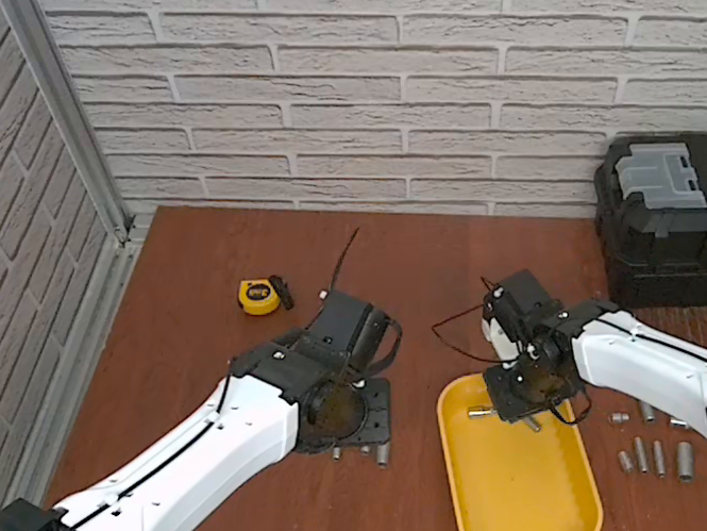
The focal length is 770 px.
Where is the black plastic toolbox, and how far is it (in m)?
(683, 218), 1.007 m
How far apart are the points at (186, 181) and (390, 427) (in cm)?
64.4
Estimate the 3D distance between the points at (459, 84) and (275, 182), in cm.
33.6
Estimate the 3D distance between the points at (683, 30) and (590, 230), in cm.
33.3
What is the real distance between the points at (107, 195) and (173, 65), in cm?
26.1
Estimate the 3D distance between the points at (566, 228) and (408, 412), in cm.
41.4
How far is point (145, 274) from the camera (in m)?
1.174
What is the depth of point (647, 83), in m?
1.078
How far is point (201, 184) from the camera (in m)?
1.217
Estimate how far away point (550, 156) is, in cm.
117.2
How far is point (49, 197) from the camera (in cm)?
106.8
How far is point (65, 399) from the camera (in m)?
1.081
